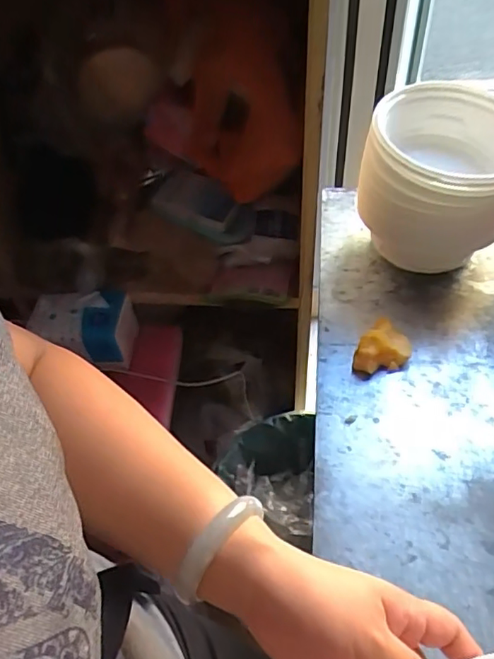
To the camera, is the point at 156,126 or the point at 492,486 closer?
the point at 492,486

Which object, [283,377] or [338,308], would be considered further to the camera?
[283,377]

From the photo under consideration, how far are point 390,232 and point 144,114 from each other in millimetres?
370

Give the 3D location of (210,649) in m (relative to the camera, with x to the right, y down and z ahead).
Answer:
(-0.031, 0.274, 0.454)

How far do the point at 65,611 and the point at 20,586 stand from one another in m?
0.02

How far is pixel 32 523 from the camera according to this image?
209mm

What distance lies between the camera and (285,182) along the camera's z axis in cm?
67.7

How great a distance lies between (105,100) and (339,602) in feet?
2.26

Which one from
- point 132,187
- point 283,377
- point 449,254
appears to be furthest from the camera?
point 283,377

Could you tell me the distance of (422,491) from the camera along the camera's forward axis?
45.9 cm

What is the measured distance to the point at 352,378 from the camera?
0.55 metres

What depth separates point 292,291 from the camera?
687 millimetres

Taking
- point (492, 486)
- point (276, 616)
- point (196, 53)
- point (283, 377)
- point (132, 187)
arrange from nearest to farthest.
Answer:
1. point (276, 616)
2. point (492, 486)
3. point (196, 53)
4. point (132, 187)
5. point (283, 377)

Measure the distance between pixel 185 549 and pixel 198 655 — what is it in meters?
0.21

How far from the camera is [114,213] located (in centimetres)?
73.1

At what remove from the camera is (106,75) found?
71.5 cm

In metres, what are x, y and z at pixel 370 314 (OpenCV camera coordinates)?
(0.139, -0.017, 0.604)

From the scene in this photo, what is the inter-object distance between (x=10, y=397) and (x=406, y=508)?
349 mm

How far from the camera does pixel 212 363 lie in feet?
3.32

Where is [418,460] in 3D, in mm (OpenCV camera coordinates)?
(153, 117, 476)

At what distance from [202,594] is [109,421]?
11.4 cm

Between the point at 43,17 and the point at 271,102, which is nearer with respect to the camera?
the point at 271,102

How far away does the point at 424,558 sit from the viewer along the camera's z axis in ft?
1.39
